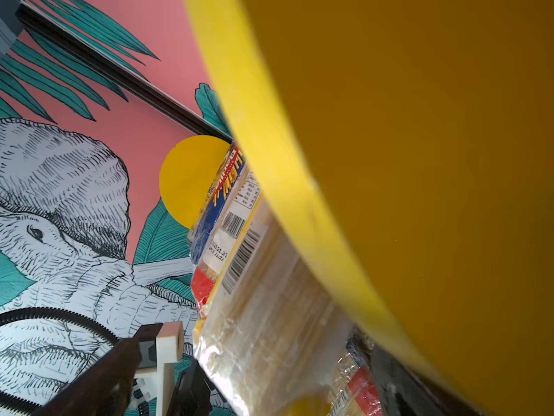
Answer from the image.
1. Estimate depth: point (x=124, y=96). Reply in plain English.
Depth: 54.9 centimetres.
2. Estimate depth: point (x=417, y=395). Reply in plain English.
Depth: 7.1 centimetres.
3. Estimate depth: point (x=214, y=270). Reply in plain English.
Depth: 23.4 centimetres.
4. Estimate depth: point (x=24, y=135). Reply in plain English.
Depth: 45.5 centimetres.
